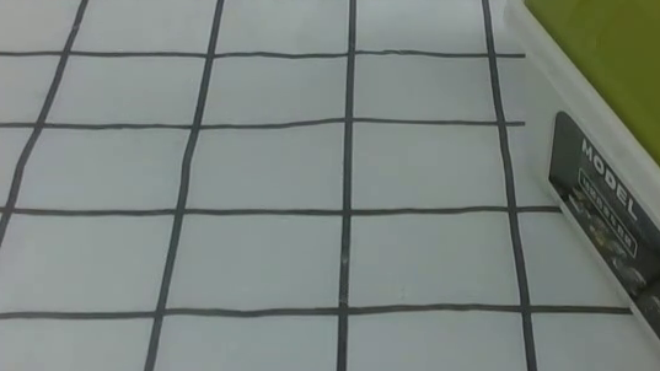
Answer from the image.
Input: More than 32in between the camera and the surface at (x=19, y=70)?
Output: no
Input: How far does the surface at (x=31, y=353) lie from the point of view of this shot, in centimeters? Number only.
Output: 31.8
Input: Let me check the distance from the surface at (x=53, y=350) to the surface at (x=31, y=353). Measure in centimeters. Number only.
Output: 0.6
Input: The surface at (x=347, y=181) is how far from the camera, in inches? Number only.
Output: 14.7
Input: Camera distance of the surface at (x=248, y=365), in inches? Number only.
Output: 12.4
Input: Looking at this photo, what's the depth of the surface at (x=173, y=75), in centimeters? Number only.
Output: 41.7
